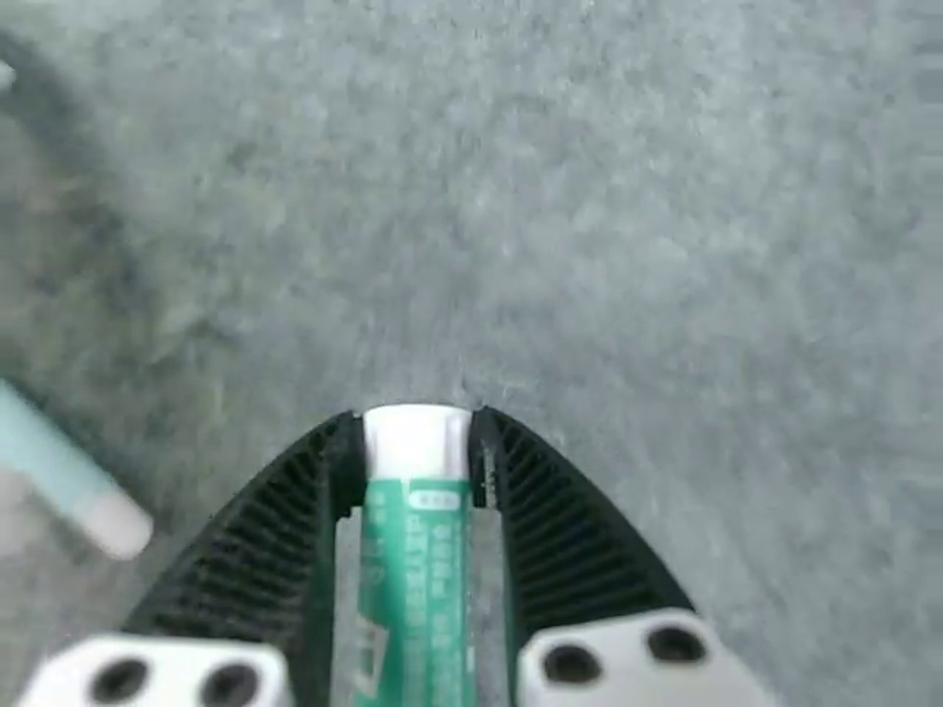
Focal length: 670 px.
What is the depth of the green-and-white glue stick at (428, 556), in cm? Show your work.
True size: about 2.0 cm
Opposite edges: (361, 556), (467, 556)
Size in pixels = 467 - 361 = 106 px
Depth = focal length * true size / size in pixels = 670 * 2.0 / 106 = 12.6 cm
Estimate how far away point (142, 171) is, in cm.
16.5
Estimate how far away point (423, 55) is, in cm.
16.4
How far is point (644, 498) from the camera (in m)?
0.169
